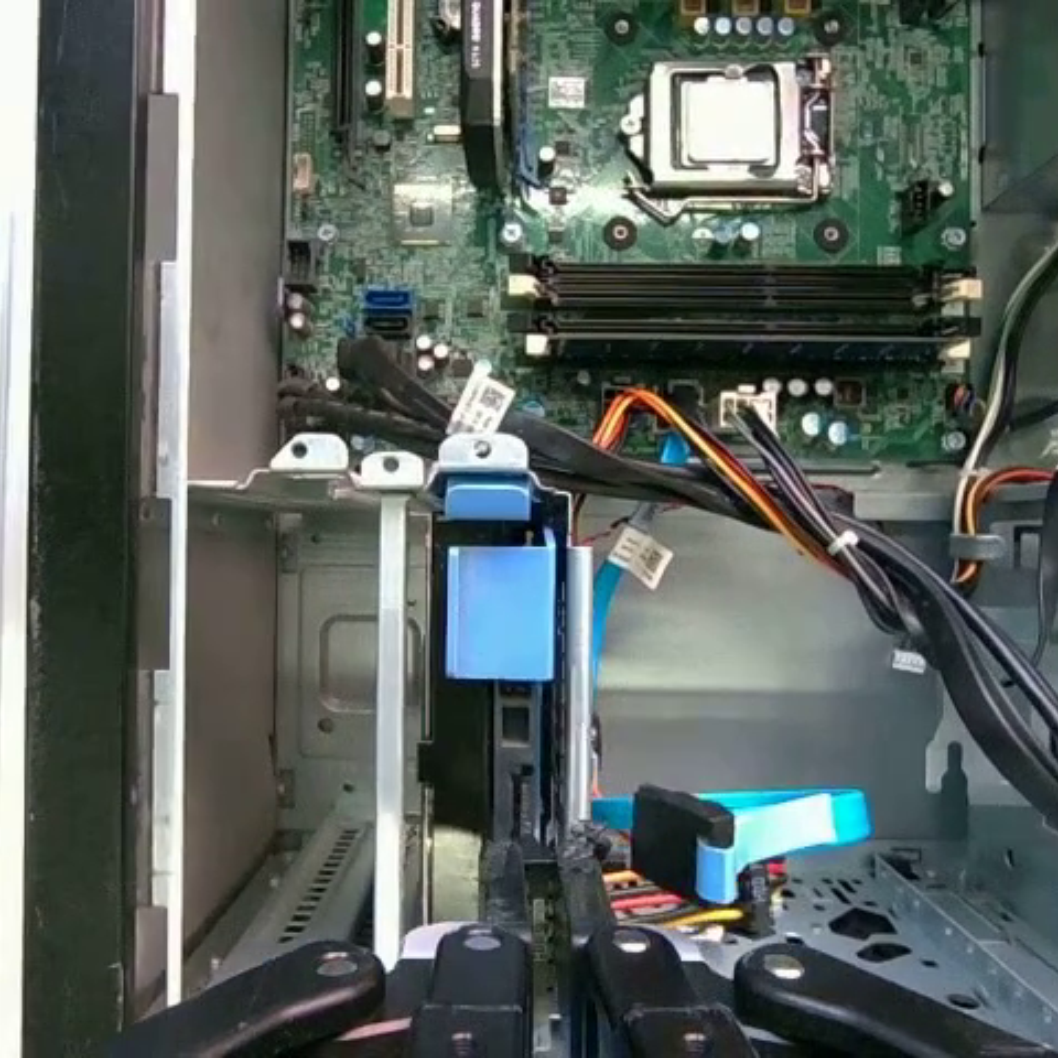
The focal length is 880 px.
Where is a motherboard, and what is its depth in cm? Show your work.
Pixel: (699, 199)
Edges: (287, 231), (970, 231)
Apparent size = 970 − 287 = 683 px
True size ≈ 24.3 cm
Distance = focal length × true size / apparent size = 880 × 24.3 / 683 = 31.3 cm
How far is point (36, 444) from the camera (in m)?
0.155
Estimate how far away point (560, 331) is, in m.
0.298
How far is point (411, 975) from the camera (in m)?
0.114
